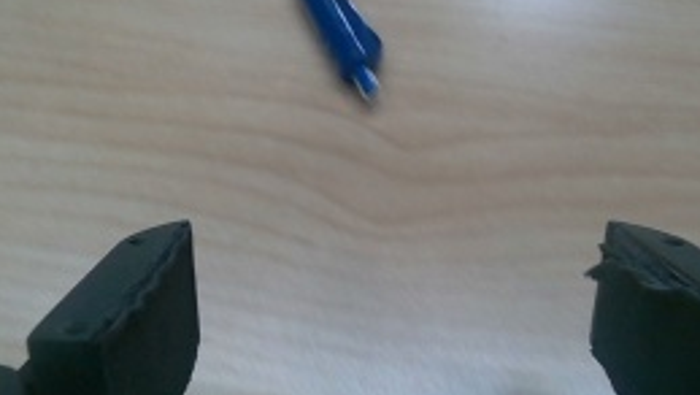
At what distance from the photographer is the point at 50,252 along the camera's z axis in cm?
15.1

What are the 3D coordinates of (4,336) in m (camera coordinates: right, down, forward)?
(-0.083, 0.033, 0.138)

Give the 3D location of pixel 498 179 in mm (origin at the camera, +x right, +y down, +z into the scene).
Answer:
(40, -5, 157)

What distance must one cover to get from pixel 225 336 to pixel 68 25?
133 mm

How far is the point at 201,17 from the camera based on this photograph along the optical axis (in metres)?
0.20

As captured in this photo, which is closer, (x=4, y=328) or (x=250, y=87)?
(x=4, y=328)

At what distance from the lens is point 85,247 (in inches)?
5.96

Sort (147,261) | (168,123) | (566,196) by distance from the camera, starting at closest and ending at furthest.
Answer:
(147,261), (566,196), (168,123)

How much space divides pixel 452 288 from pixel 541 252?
0.080 ft

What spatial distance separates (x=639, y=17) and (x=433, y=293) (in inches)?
4.69

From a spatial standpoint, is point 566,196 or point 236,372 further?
point 566,196

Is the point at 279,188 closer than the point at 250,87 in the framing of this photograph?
Yes

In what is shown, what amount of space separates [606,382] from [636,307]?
50 millimetres

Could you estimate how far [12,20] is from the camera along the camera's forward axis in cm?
20.8

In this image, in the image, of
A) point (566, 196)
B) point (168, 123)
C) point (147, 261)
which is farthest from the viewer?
point (168, 123)

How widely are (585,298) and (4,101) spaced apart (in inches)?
7.04

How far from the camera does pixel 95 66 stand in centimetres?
19.1

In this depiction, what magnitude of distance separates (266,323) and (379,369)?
0.094ft

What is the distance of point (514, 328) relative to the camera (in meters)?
0.13

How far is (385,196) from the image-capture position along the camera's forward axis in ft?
0.51

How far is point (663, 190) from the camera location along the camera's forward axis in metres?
0.15

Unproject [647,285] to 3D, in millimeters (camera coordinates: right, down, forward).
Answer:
(42, 12, 82)

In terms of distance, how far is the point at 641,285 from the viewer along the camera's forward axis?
0.273 ft
